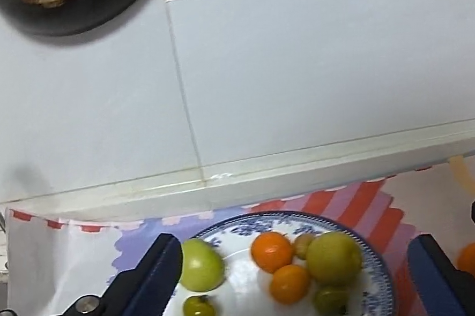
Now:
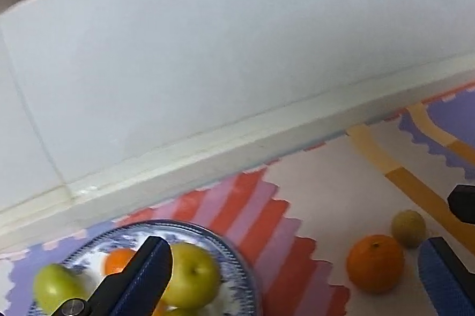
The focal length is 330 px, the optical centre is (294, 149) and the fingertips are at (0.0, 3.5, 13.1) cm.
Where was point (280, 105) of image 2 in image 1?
[402, 130]
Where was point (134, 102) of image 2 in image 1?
[288, 106]
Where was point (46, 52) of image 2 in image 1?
[215, 45]
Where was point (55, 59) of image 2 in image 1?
[223, 53]
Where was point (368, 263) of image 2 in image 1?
out of view
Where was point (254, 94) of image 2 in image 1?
[384, 118]
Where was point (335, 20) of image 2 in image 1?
[454, 66]
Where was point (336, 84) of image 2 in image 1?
[444, 120]
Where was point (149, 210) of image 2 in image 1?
[280, 201]
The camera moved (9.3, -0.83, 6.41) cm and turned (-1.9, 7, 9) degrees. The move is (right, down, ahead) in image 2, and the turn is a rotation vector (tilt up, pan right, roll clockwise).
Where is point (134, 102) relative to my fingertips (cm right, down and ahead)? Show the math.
Match in image 1: (288, 106)
Lens distortion: too large to triangulate
Depth ≈ 27.8 cm
Right of the camera ≈ -14.9 cm
Down from the camera ≈ -4.4 cm
Offset = (right, down, depth) - fingertips = (-14.9, -4.4, 27.8) - (0.0, 3.5, 13.1) = (-14.9, -7.9, 14.7) cm
If I closed now, would that point be between the fingertips? no
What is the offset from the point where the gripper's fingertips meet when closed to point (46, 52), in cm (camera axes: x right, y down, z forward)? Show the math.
Match in image 1: (215, 45)
Lens distortion: too large to triangulate
Depth ≈ 22.0 cm
Right of the camera ≈ -21.8 cm
Down from the camera ≈ -8.5 cm
Offset = (right, down, depth) - fingertips = (-21.8, -8.5, 22.0) - (0.0, 3.5, 13.1) = (-21.8, -12.0, 8.9) cm
If I closed now, would that point be between the fingertips? no
